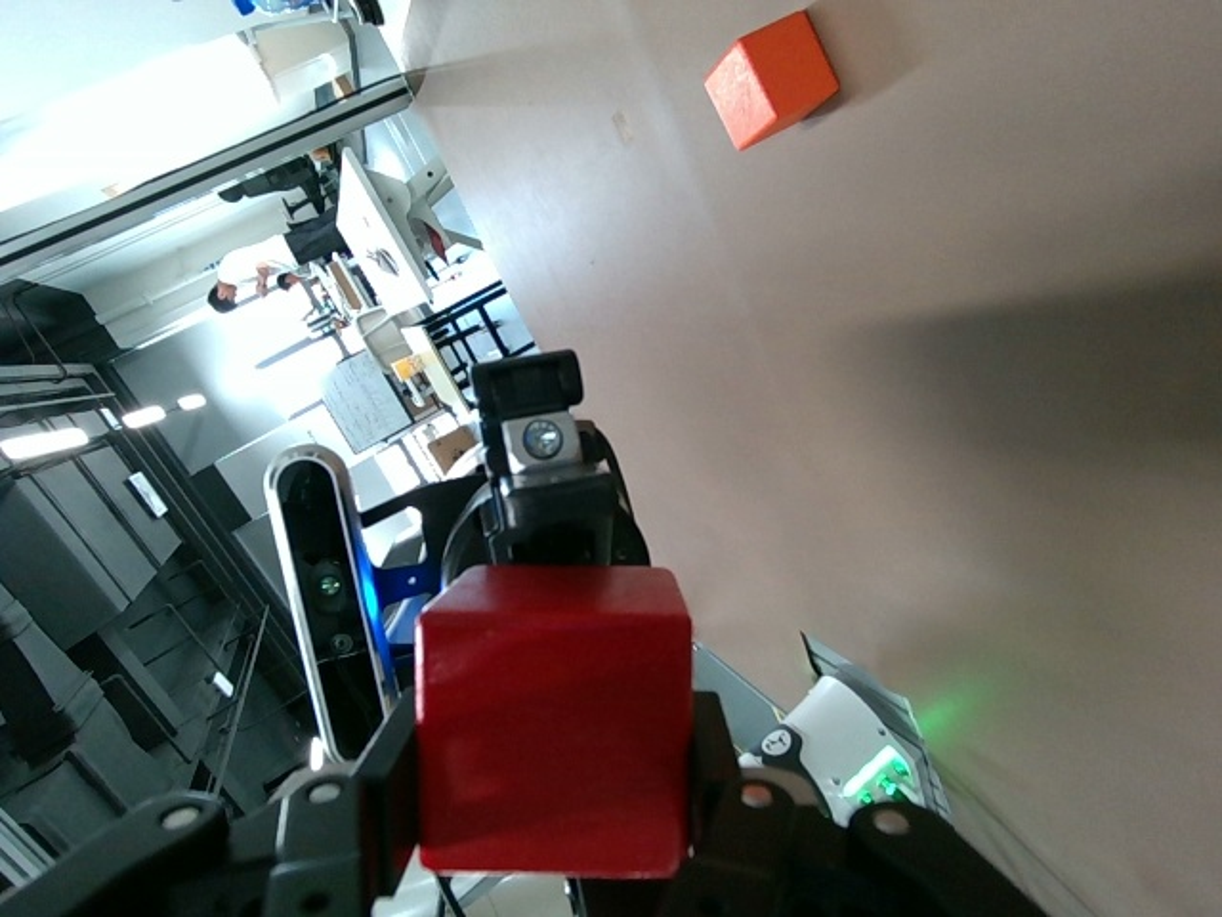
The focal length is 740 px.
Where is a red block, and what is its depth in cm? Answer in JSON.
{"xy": [554, 669], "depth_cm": 13.6}
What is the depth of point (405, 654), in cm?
23.7
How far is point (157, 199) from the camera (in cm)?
119.8
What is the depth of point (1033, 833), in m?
0.690
